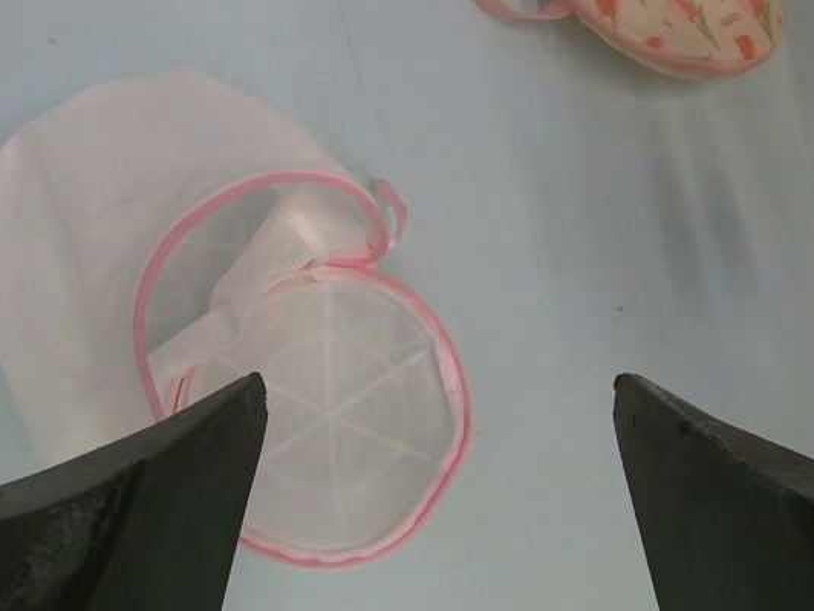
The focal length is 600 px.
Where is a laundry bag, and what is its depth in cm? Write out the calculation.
Location: (689, 11)
Edges: (493, 13), (781, 13)
Size in the image = 781 - 493 = 288 px
Actual size ~ 21.2 cm
Depth = focal length * actual size / size in the image = 600 * 21.2 / 288 = 44.2 cm
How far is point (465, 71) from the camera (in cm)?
40.8
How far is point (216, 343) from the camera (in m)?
0.289
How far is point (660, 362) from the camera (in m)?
0.400
